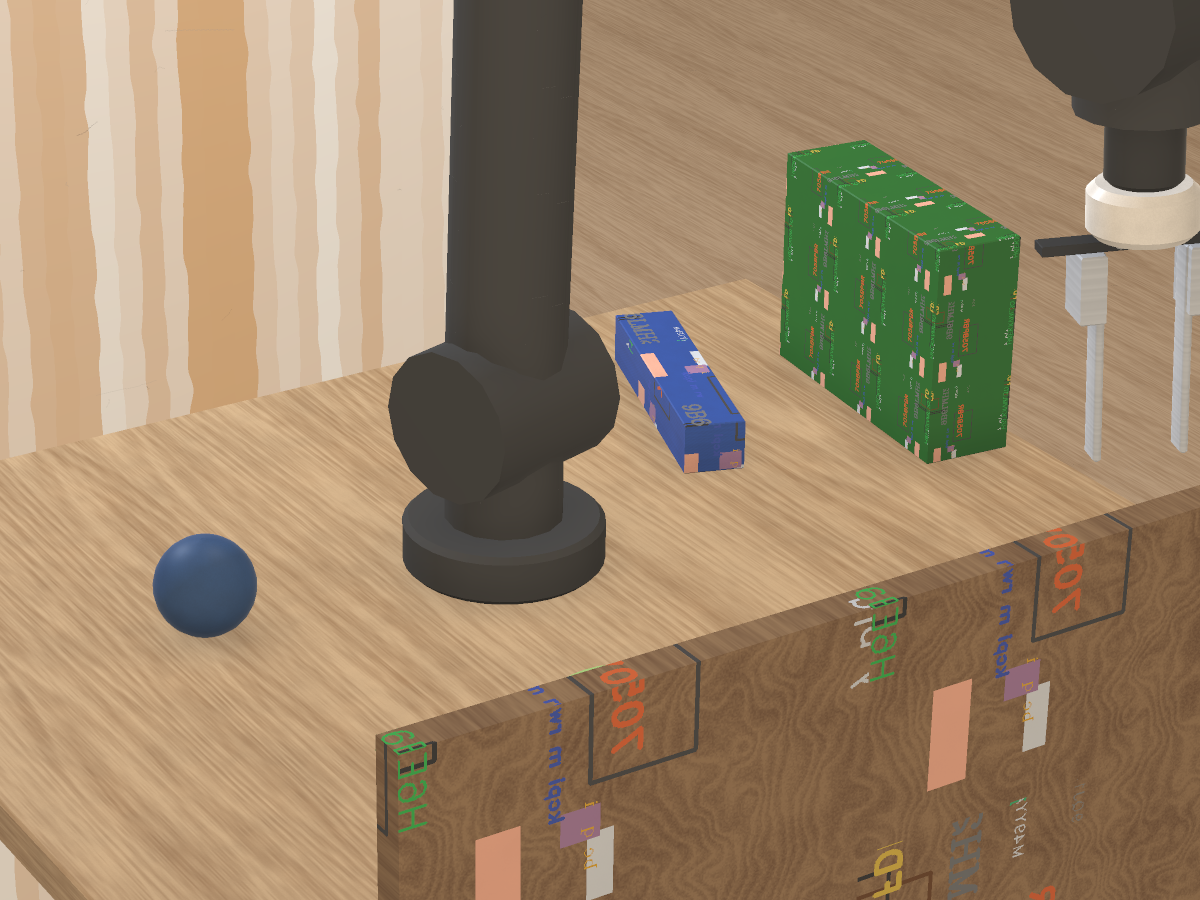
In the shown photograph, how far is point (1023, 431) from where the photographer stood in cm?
422.6

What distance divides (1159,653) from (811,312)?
0.821m

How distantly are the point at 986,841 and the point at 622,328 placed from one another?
88.3cm

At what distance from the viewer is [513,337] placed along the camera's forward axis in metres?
2.230

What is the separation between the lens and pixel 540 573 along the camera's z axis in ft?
7.476

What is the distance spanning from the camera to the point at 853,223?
251.8 cm

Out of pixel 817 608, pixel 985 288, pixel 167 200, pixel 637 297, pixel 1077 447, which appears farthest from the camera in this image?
pixel 637 297

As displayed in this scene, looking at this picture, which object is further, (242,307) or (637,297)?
(637,297)

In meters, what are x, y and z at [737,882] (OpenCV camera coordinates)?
(0.067, 0.212, 1.707)

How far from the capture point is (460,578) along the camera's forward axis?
7.484 ft

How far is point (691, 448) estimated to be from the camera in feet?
8.073

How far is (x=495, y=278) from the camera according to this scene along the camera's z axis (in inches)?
87.06

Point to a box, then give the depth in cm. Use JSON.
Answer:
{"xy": [680, 392], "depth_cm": 250.3}

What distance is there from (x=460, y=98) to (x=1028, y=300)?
2503 millimetres

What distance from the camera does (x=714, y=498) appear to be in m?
2.434

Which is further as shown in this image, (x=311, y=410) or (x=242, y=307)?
(x=242, y=307)

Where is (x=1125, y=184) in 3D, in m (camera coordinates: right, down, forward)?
(0.284, -0.143, 1.878)

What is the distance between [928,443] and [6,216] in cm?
78.9
